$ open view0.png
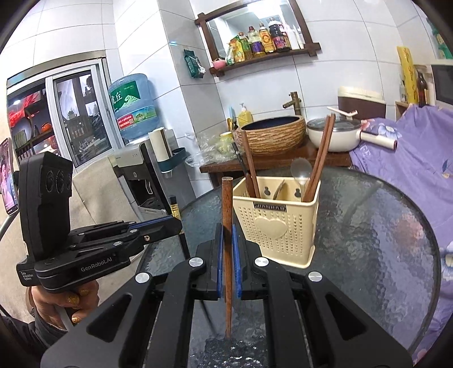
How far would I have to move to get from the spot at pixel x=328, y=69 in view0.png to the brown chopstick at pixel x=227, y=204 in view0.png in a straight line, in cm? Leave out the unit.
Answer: 116.4
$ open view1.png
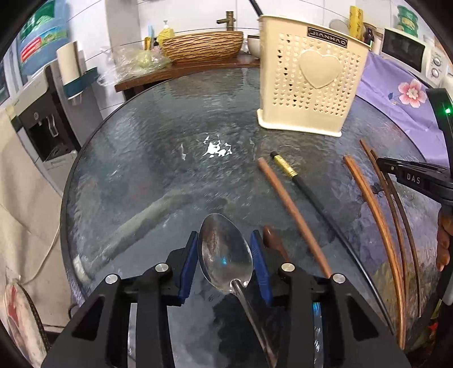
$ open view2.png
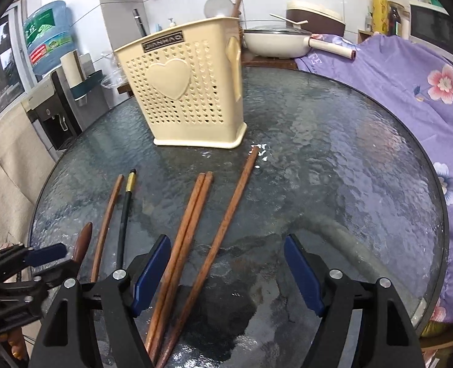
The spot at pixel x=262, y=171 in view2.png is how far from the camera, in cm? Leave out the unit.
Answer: 20.1
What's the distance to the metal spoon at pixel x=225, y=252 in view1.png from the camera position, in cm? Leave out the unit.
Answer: 10.5
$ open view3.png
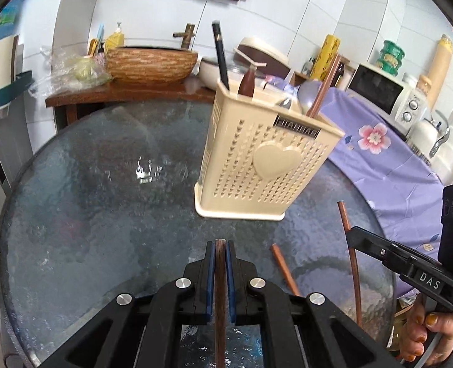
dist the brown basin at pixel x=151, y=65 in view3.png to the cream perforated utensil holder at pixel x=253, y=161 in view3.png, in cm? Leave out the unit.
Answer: 58.0
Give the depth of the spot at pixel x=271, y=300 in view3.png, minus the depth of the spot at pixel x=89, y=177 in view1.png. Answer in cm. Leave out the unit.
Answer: -11.9
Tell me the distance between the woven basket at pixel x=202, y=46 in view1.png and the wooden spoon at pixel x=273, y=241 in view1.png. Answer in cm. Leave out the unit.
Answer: 72.9
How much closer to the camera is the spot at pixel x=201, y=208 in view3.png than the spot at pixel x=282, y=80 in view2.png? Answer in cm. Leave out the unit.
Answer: 16.5
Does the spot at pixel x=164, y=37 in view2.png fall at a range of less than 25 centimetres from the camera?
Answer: Yes.
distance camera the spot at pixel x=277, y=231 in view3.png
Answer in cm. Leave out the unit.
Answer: 25.9
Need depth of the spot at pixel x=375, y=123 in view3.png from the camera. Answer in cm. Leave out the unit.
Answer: 64.3
